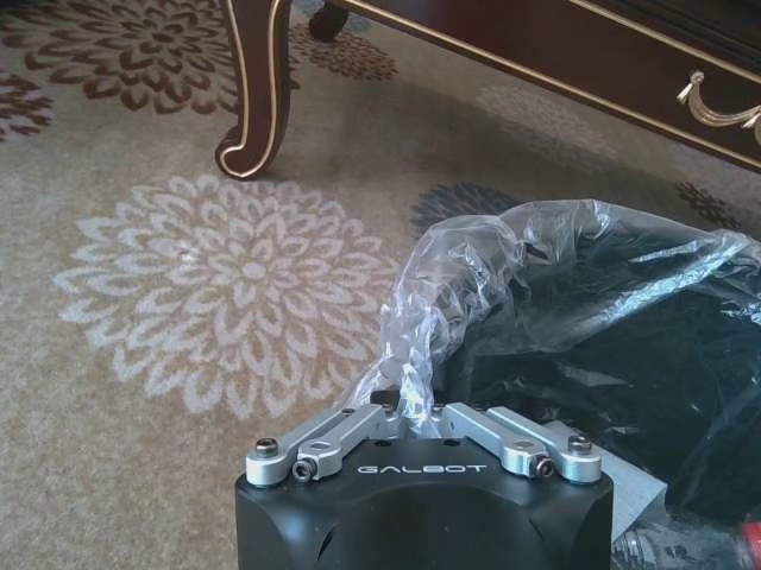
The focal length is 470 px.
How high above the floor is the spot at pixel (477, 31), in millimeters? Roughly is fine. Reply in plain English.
It's 335 mm up.
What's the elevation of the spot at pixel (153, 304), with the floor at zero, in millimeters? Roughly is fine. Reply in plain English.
It's 0 mm up.
